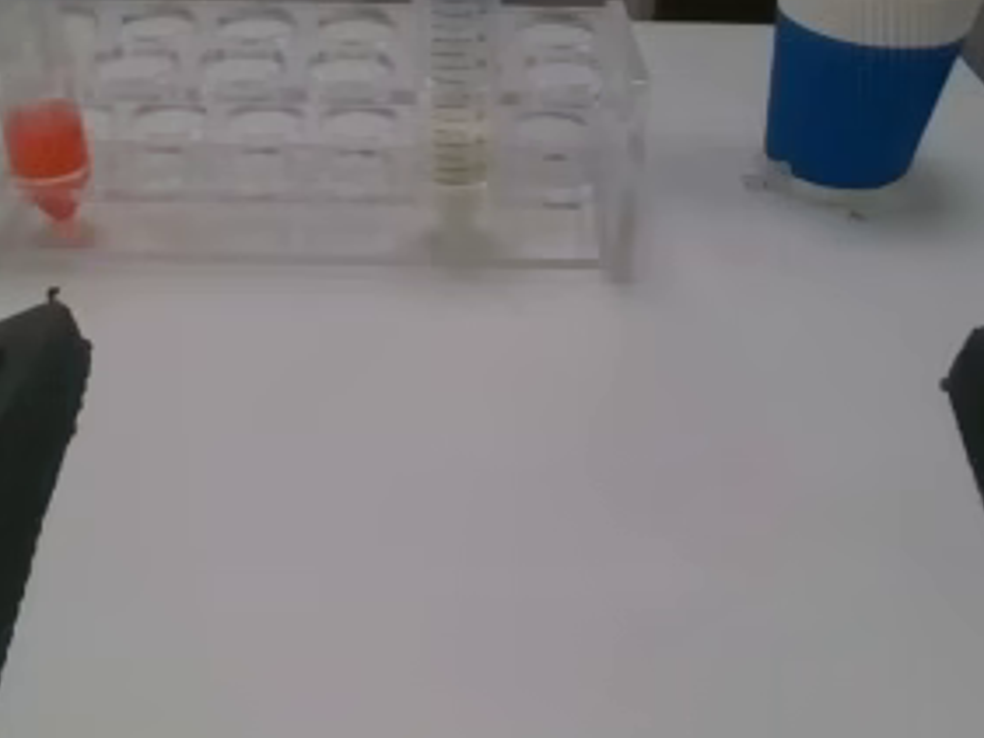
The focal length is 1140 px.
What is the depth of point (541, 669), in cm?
28.2
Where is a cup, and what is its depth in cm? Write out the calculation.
Location: (838, 127)
Edges: (775, 51), (950, 63)
Size in pixels = √((950 − 775)² + (63 − 51)²) = 175 px
Physical size ≈ 6.3 cm
Distance from the camera = focal length × physical size ÷ size in pixels = 1140 × 6.3 ÷ 175 = 41.0 cm
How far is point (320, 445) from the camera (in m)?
0.345
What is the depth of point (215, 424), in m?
0.352
